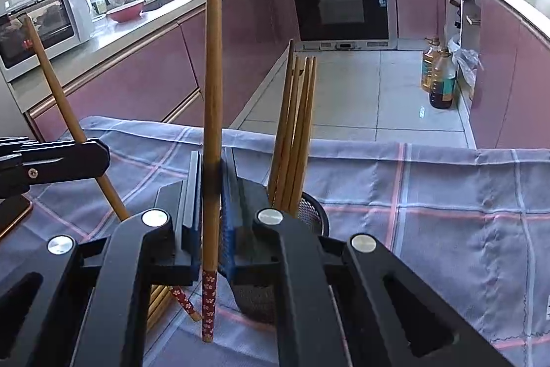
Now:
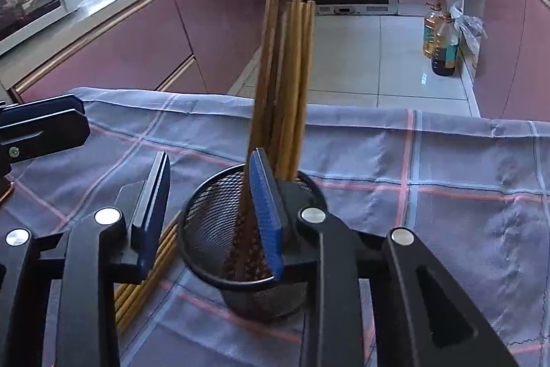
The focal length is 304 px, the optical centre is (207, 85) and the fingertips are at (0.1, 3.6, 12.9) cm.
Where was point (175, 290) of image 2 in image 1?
[193, 299]
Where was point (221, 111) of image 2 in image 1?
[232, 144]
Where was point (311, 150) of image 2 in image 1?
[314, 179]
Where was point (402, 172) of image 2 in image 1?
[392, 197]
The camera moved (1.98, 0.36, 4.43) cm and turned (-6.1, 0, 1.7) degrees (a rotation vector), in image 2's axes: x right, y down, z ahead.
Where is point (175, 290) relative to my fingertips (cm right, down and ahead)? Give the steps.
In image 1: (193, 299)
Lens distortion: too large to triangulate
Depth by eye ≈ 21.8 cm
Right of the camera ≈ -2.8 cm
Down from the camera ≈ 17.7 cm
From the fingertips = (right, down, depth) - fingertips = (-2.8, 17.7, 21.8) - (0.1, 3.6, 12.9) = (-2.9, 14.1, 8.9) cm
Between the fingers? no
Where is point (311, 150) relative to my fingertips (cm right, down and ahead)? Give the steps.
In image 1: (314, 179)
Lens distortion: too large to triangulate
Depth by eye ≈ 30.6 cm
Right of the camera ≈ 11.1 cm
Down from the camera ≈ 6.9 cm
From the fingertips = (right, down, depth) - fingertips = (11.1, 6.9, 30.6) - (0.1, 3.6, 12.9) = (11.0, 3.3, 17.7) cm
Between the fingers? no
